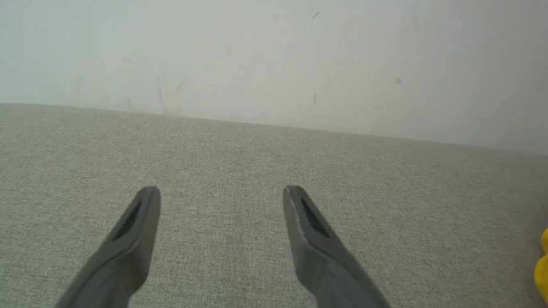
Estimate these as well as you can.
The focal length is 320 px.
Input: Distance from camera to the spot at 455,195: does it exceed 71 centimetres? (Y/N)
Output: N
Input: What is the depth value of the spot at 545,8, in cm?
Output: 48.9 centimetres
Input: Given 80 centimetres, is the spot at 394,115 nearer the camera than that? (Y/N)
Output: Y
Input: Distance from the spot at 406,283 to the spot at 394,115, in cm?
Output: 40.7 centimetres
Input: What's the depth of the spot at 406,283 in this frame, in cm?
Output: 21.9 centimetres
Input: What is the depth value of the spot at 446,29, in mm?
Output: 501 millimetres
